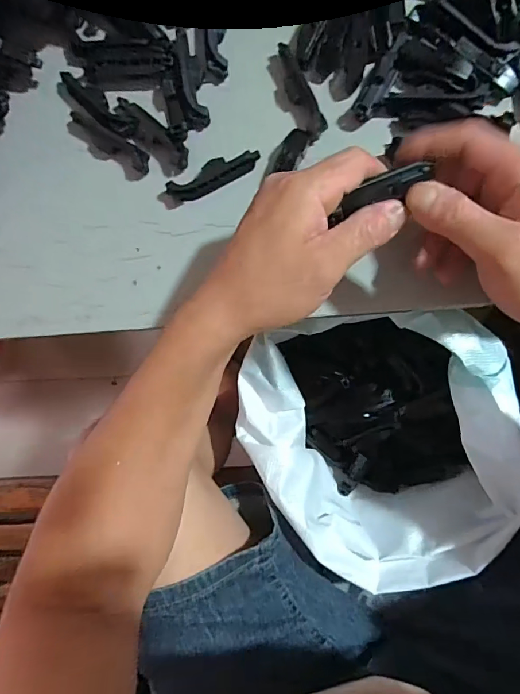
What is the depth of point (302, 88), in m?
0.309
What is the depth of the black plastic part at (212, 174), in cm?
32.9
